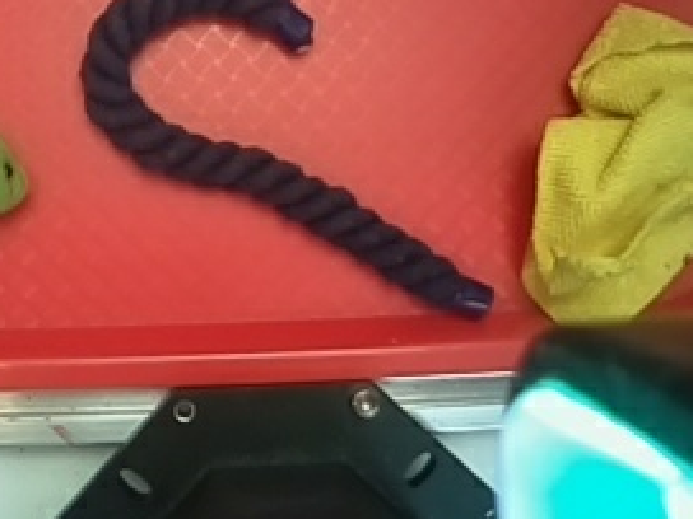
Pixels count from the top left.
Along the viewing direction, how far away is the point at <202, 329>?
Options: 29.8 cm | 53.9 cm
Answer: 29.8 cm
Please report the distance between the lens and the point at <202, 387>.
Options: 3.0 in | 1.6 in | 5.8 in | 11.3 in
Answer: 11.3 in
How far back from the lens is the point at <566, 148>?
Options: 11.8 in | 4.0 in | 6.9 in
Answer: 11.8 in
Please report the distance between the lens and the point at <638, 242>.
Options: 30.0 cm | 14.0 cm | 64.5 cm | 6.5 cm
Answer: 30.0 cm
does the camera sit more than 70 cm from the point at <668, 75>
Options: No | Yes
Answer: No
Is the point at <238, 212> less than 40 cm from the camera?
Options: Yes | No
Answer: Yes
